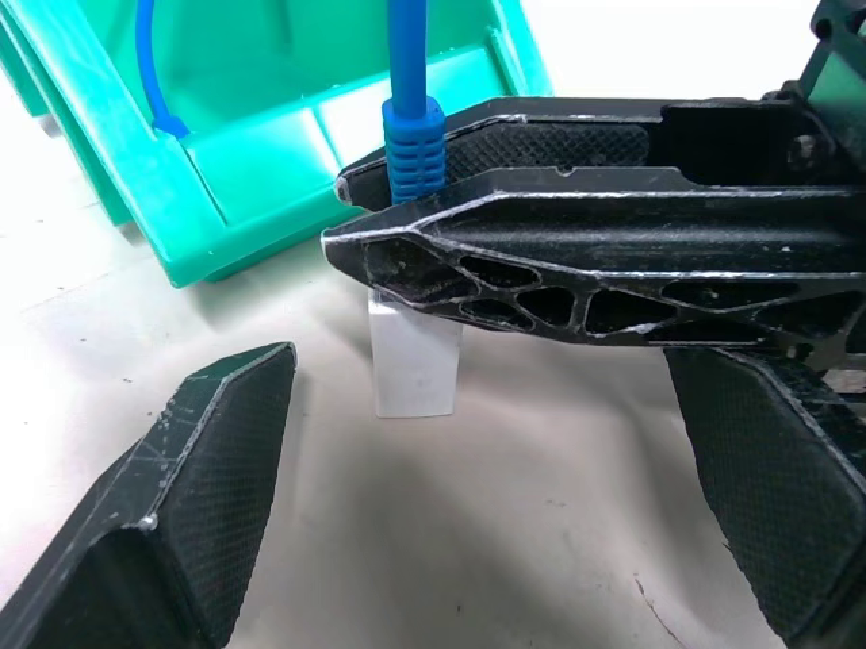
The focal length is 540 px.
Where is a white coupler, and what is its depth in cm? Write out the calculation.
Location: (414, 357)
Edge pixels: (372, 354), (459, 354)
Size in pixels = 459 - 372 = 87 px
Physical size ≈ 1.6 cm
Distance = focal length · physical size / size in pixels = 540 · 1.6 / 87 = 9.9 cm
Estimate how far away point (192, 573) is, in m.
0.061
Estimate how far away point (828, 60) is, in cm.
7.5
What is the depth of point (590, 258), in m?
0.069
